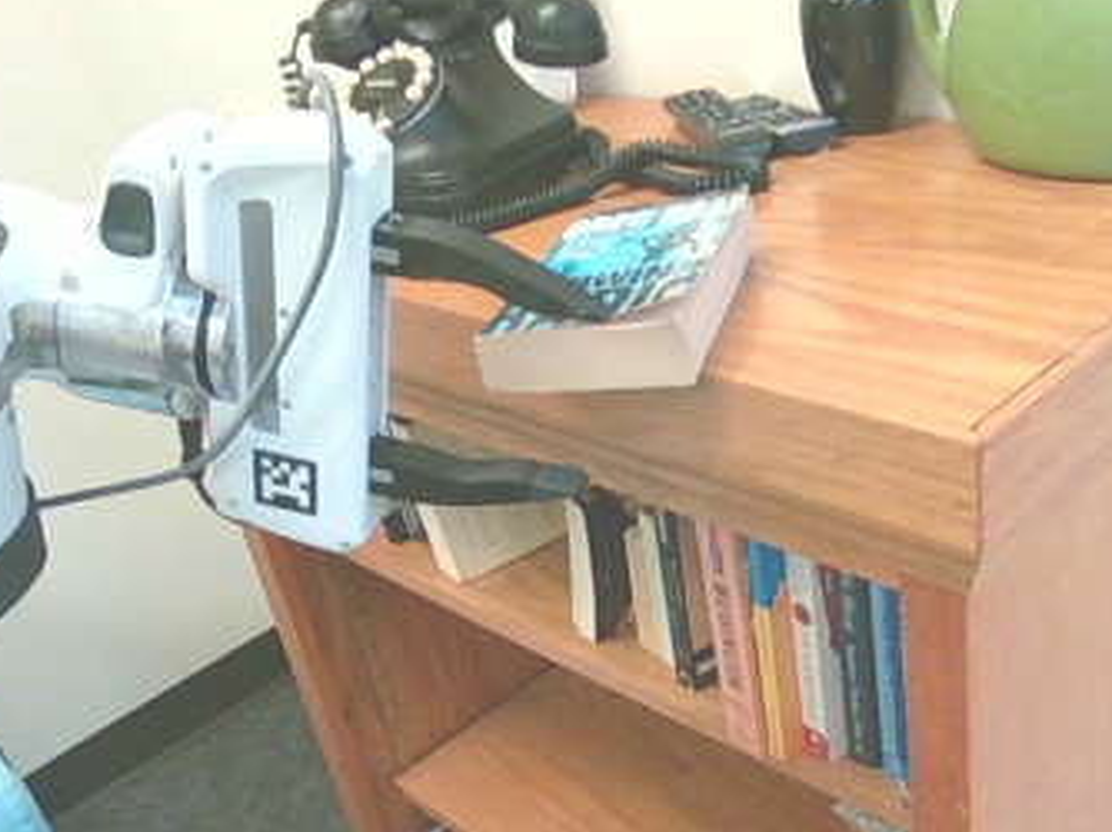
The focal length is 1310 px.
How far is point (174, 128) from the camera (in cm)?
52.9
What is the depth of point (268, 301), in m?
0.553
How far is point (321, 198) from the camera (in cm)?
52.0
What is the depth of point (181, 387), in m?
0.573
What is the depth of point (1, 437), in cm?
53.1
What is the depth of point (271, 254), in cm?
54.0
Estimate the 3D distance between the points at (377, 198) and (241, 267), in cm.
6.5
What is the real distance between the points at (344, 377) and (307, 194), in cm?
8.2
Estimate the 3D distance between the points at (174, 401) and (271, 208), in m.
0.100
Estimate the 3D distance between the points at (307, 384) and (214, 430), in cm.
5.7
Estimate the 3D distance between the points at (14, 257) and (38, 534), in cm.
11.9
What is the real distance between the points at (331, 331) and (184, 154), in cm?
8.8
